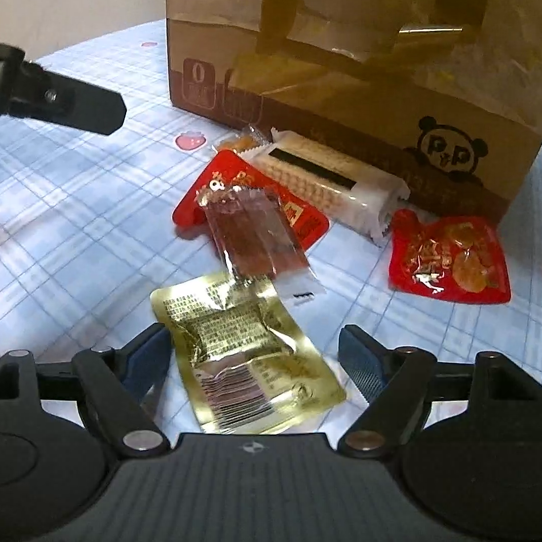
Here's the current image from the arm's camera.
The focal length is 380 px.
Measured from the camera, the white cracker pack is 22.3 centimetres away.
The blue plaid tablecloth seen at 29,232 has a depth from the camera of 20.6 centimetres.
In terms of distance to the camera, between the small orange snack and the tall cardboard box the larger belongs to the small orange snack.
Comparing how far the red packet seen at 231,182 and the gold foil packet seen at 252,359 are from the camera, the nearer is the gold foil packet.
